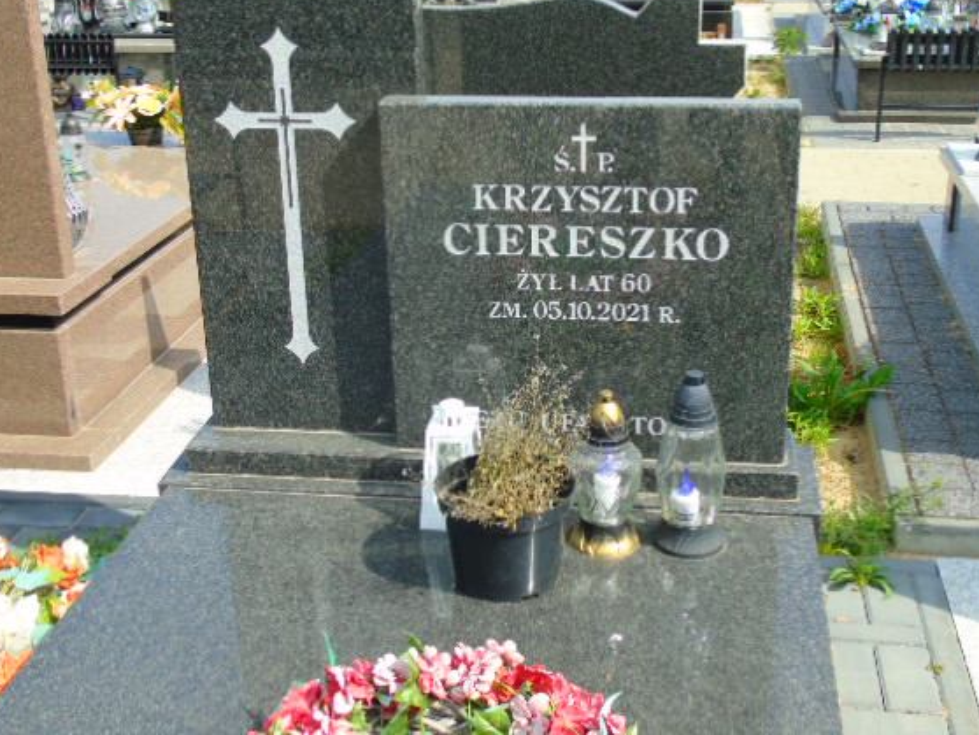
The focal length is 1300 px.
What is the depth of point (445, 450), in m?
2.141
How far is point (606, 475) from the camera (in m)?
2.036
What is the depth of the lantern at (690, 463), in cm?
181.4
